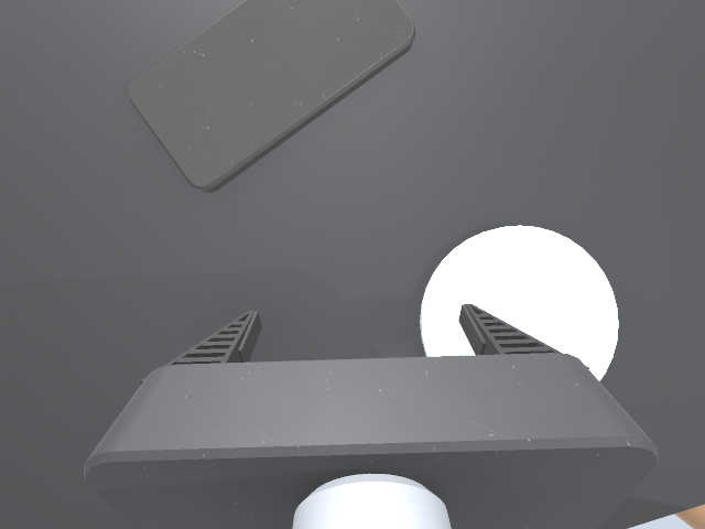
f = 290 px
- So how far away from us is the coaster @ (x=523, y=294) in this picture (inches)?
- Its depth is about 6.0 inches.
- Camera-to-phone @ (x=263, y=78) range (inches)?
- 5.9 inches.
- How far does the camera sit from the point at (x=134, y=62) (inches)?
- Roughly 6.2 inches from the viewpoint.
- For the log: distance between the point at (x=163, y=34) and the phone @ (x=263, y=78) (inches)?
- Somewhere around 2.6 inches.
- What's the camera depth reading for the point at (x=409, y=12) (inches)?
- That's 6.2 inches.
- How long would a straight line from the coaster @ (x=523, y=294) to the point at (x=409, y=12) be (inches)?
- It comes to 6.4 inches.
